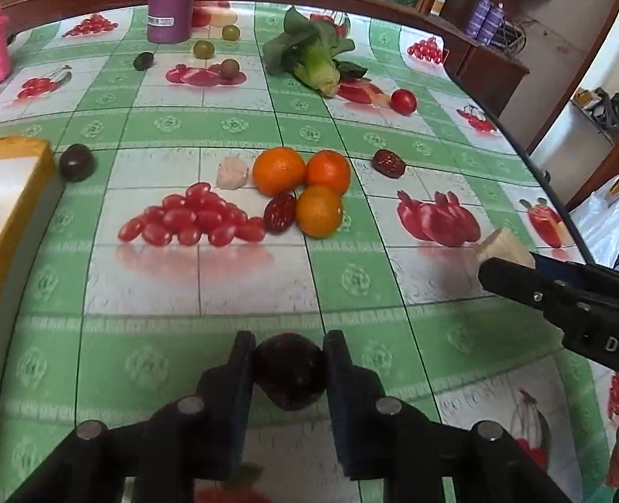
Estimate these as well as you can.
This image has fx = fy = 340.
Query: Find the depth of the dark round fruit at <290, 378>.
A) 7 cm B) 4 cm C) 10 cm
Result: C
Query: between the red date at <281, 213> and the tomato at <402, 101> which is further from camera
A) the tomato B) the red date
Result: A
Query: What distance separates the spot at <551, 212> from the dark round fruit at <290, 378>?
A) 26 cm B) 41 cm
Result: B
Query: how far away is the spot at <357, 190> from the camera in this shot
A) 13 cm B) 7 cm C) 26 cm
Result: C
Query: Measure the straight-line distance from the red date at <281, 213> to the tomato at <402, 101>.
A) 25 cm B) 12 cm
Result: A
Query: Which is at a greater distance from the camera, the spot at <262, 367> or the spot at <45, 126>?
A) the spot at <262, 367> B) the spot at <45, 126>
Result: B
Query: Which of the spot at <551, 212> or the spot at <491, 341> is the shorter distance from the camera?
A) the spot at <491, 341> B) the spot at <551, 212>
Result: A
